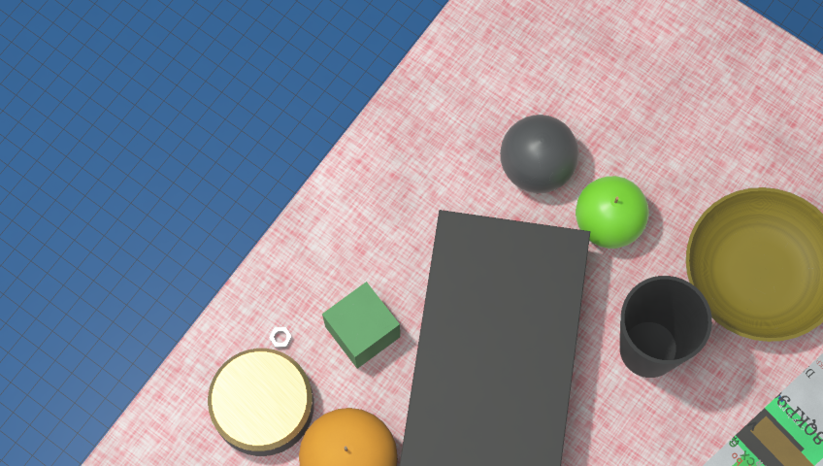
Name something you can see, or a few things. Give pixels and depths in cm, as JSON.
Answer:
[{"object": "cup", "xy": [663, 325], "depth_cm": 136.3}, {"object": "ball", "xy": [539, 153], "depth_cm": 134.6}]

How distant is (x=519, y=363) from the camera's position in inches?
51.31

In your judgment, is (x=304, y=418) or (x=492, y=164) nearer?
(x=304, y=418)

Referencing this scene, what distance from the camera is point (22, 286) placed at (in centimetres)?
215.9

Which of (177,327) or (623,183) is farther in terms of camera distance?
(177,327)

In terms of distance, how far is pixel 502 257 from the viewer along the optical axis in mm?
1329

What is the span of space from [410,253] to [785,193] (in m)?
0.32

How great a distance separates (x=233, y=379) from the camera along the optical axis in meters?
1.32

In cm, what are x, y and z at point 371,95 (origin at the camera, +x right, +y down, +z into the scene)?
(-5.5, -18.9, 223.4)

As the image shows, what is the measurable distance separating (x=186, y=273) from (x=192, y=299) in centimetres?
3.7

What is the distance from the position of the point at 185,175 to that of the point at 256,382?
92.1 centimetres

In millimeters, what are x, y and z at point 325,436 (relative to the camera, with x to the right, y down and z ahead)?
(-67, 159, 1275)

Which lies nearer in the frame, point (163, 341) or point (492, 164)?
point (492, 164)

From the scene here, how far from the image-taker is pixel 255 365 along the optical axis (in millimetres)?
1326

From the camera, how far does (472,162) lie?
4.635 feet

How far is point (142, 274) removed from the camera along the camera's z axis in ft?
7.09

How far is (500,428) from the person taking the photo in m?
1.29

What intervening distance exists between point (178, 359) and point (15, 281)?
2.835 ft
